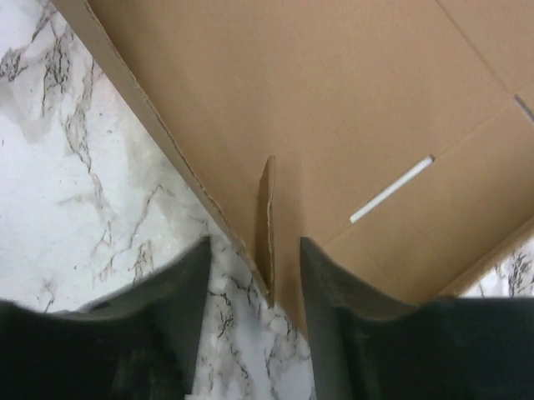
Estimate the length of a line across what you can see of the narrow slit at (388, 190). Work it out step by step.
Physical size ≈ 6.1 cm
Edge pixels: (350, 221), (433, 156)
Size in pixels = √((433 - 350)² + (221 - 156)²) = 105 px
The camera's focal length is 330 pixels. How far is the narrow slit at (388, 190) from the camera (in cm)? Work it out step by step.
Depth = focal length × physical size / size in pixels = 330 × 6.1 / 105 = 19.2 cm
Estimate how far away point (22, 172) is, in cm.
18.0
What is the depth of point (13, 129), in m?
0.181
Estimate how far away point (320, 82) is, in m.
0.184
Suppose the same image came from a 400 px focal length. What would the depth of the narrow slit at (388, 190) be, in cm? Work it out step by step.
Depth = focal length × physical size / size in pixels = 400 × 6.1 / 105 = 23.2 cm
